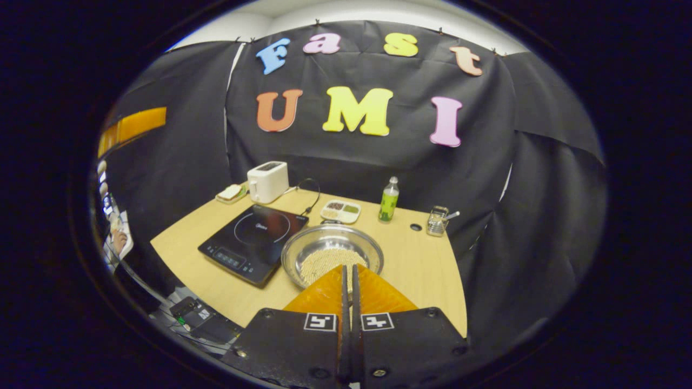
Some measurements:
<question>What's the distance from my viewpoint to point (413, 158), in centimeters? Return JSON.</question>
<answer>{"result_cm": 84.5}</answer>
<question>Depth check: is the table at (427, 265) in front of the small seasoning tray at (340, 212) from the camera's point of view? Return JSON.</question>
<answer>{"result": true}</answer>
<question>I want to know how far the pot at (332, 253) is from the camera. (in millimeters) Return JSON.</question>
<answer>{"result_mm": 529}</answer>
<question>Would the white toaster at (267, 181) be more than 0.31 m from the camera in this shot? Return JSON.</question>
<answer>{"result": true}</answer>
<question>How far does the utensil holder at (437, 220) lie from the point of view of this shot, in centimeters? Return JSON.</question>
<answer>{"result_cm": 64.2}</answer>
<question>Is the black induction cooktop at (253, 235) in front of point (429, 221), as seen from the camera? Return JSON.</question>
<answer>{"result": true}</answer>
